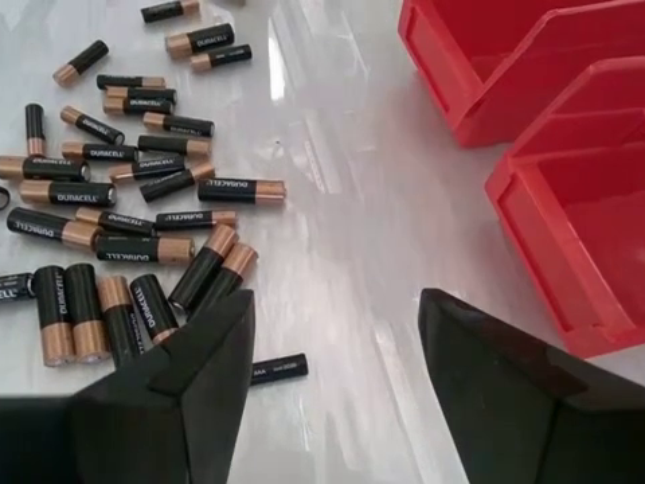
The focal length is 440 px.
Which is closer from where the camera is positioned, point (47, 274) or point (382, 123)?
point (47, 274)

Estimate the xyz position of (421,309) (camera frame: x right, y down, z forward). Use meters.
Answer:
(0.024, 0.017, 0.108)

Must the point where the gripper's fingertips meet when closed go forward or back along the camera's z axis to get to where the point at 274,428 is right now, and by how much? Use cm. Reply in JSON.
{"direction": "forward", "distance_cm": 8.4}

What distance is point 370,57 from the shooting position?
32.2 cm

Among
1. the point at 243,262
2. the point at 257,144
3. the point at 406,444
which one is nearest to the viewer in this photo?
the point at 406,444

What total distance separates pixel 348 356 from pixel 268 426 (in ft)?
0.163

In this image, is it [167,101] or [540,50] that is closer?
[540,50]

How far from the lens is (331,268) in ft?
0.770

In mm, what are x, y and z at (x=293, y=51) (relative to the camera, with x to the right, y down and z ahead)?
(-22, -140, 317)

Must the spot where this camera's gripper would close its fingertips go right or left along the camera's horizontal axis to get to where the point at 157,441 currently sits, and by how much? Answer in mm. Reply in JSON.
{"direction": "left", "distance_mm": 23}

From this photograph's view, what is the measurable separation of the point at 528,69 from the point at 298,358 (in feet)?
0.583

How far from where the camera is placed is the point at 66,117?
0.852ft

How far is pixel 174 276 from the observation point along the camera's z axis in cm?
22.3

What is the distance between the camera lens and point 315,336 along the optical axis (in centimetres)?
21.6

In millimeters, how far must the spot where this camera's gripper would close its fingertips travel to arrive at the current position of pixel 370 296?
121

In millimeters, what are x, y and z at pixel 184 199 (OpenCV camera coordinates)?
(-80, -25, 246)

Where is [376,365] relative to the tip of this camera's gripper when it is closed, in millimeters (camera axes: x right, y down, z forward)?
(22, 41, 102)

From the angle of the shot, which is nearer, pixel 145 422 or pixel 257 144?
pixel 145 422

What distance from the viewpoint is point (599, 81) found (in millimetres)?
179

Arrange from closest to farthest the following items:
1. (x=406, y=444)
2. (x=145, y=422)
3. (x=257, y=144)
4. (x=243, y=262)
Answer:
(x=145, y=422) < (x=406, y=444) < (x=243, y=262) < (x=257, y=144)

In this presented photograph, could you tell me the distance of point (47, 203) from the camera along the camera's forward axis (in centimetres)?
23.0

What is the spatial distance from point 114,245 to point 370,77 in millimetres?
207

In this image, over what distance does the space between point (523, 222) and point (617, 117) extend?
6.0 cm

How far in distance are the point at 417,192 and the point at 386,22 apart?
6.48 inches

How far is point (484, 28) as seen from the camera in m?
0.305

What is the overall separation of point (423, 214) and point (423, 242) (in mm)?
19

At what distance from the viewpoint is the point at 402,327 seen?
0.222 m
